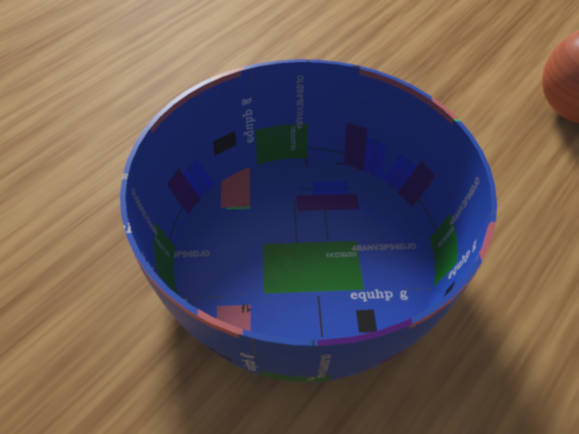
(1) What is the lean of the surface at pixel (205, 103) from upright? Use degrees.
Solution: 4
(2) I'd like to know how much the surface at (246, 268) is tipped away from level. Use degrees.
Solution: 0
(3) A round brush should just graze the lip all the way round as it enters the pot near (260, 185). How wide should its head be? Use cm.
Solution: 18
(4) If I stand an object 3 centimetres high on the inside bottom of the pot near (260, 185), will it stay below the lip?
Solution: yes
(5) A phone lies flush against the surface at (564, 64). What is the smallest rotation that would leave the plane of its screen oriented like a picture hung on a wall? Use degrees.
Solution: 27
